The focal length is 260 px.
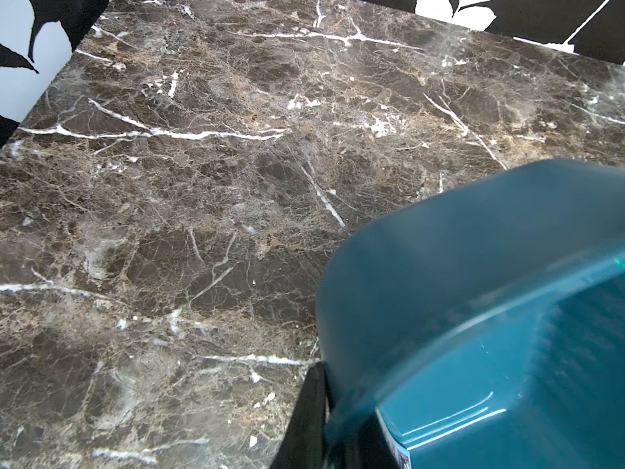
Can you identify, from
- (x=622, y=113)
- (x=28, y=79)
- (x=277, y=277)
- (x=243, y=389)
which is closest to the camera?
(x=243, y=389)

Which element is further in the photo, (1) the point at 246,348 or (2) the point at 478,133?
(2) the point at 478,133

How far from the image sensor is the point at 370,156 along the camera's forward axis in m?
0.317

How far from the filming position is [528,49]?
0.409 m

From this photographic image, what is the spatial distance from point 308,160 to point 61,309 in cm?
26.4

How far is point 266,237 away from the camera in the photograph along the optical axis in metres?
0.274

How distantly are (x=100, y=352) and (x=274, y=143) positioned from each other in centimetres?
24.7

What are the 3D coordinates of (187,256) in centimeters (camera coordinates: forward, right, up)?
(26.3, -12.0, -1.9)

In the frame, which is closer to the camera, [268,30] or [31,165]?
[31,165]

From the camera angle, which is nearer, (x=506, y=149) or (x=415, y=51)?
(x=506, y=149)

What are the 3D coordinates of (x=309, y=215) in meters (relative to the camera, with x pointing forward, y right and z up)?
(0.286, -0.003, 0.020)

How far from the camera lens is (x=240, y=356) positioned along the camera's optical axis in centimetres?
23.7

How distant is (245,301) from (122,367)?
106mm

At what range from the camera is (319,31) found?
1.268 ft

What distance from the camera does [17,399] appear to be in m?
0.219

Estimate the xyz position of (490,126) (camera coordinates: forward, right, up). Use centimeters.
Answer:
(34.7, 24.7, 14.0)

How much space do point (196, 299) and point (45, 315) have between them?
0.397 ft

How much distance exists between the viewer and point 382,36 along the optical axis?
1.288 ft

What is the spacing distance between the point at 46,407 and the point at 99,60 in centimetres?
35.4

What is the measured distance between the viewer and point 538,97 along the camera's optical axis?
37.3cm

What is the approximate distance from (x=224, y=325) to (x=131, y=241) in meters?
0.120

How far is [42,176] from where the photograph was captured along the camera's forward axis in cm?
28.2

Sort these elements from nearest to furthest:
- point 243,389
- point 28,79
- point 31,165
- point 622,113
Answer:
1. point 243,389
2. point 31,165
3. point 28,79
4. point 622,113
